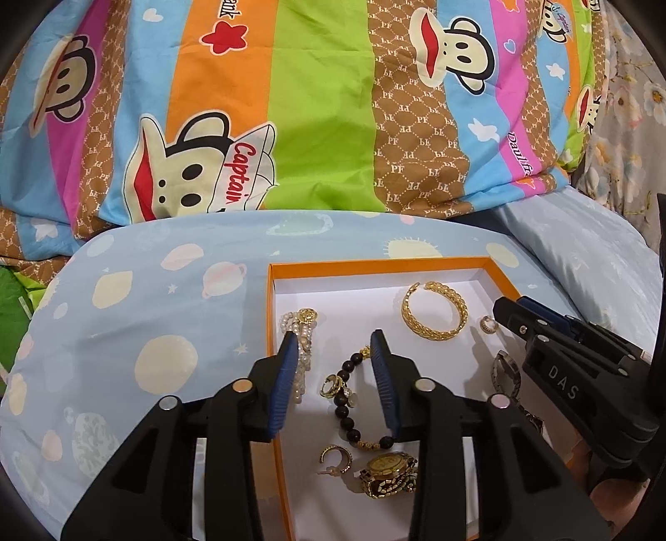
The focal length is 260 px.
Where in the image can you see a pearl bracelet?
[301, 333]

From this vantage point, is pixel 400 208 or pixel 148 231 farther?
pixel 400 208

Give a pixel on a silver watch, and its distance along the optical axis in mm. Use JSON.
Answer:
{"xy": [505, 375], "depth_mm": 144}

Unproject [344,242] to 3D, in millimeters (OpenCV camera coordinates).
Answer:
(11, -29, 264)

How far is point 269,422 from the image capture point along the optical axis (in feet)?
0.22

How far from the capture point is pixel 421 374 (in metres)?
0.16

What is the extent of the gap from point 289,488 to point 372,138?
14.81 inches

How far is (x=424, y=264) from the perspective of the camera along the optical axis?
209mm

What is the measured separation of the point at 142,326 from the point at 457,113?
504 mm

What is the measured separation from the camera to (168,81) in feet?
0.68

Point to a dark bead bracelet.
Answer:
[347, 400]

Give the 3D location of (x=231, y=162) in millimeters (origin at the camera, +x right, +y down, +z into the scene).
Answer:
(-128, -136, 287)

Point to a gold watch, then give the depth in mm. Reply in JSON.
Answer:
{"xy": [389, 475], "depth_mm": 96}

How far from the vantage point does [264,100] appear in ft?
0.88

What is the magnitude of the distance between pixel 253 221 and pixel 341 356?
0.590ft

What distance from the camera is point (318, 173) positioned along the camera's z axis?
0.31 m

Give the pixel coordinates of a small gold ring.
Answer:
[485, 323]

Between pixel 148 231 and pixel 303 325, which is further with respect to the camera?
pixel 148 231

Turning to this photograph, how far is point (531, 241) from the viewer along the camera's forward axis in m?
0.28

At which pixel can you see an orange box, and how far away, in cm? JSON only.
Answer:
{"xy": [374, 263], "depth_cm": 19.9}

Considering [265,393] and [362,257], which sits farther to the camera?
[362,257]

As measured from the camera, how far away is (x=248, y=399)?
0.233 feet

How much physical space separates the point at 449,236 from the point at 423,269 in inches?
4.72
